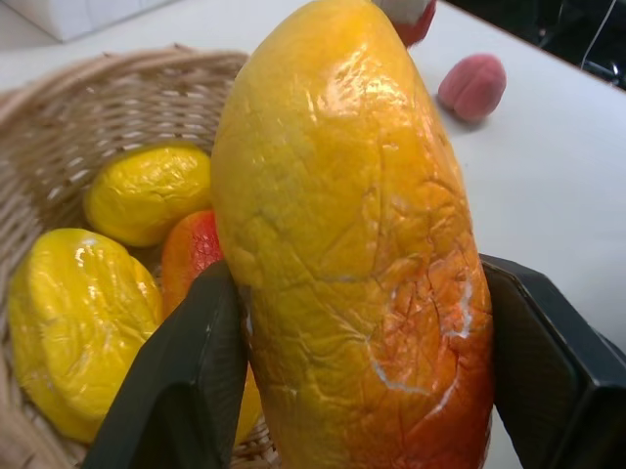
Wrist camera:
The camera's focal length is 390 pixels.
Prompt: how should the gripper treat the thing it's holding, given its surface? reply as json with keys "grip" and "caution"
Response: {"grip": "gentle but steady, from both sides", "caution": "the skin is wrinkled and cracked, so avoid squeezing hard or scraping it"}

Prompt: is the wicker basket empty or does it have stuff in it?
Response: it has some yellow and reddish fruit-like pieces in it.

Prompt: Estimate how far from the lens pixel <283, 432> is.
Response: ~3 inches

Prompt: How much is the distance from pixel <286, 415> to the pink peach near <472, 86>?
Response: ~15 inches

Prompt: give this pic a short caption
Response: gripper holding up a wrinkly fake mango

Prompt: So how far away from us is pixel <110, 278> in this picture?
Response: ~7 inches

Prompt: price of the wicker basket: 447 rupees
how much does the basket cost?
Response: 447 rupees

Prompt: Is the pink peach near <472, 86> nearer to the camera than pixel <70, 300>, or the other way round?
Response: pixel <70, 300>

